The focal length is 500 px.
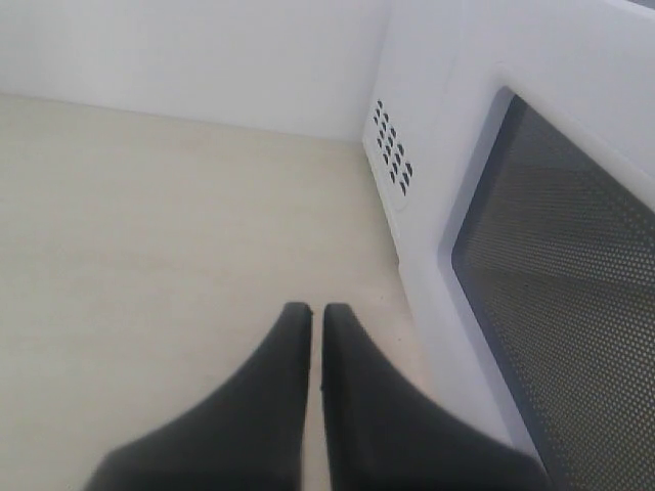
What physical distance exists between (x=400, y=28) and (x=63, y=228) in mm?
383

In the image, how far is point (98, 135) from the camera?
620 mm

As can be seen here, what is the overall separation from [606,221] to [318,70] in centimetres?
45.7

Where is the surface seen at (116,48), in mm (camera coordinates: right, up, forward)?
(-247, 206, 601)

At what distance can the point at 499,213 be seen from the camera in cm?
31.6

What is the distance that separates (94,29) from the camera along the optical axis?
58.7 cm

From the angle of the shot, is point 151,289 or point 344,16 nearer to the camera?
point 151,289

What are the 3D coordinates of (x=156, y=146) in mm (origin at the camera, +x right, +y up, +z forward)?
(-206, 93, 616)

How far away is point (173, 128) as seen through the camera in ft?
2.19

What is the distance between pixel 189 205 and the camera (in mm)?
515

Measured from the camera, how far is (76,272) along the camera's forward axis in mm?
408

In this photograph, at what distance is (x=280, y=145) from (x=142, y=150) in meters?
0.17

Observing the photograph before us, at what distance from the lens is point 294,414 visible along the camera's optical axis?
0.07 metres

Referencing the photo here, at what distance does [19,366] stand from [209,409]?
0.32 meters

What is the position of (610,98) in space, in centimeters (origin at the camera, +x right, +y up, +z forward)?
(11.6, 5.1, 20.7)

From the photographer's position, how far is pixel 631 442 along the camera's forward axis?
204mm

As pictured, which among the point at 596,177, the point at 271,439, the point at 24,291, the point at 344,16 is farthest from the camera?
the point at 344,16

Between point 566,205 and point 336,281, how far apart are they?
225 millimetres

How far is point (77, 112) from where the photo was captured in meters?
0.67

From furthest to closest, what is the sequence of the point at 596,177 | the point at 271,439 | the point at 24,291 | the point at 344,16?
the point at 344,16 > the point at 24,291 > the point at 596,177 > the point at 271,439

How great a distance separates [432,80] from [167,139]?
0.36 meters

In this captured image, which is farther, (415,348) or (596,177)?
(415,348)

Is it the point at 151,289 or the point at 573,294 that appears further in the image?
the point at 151,289
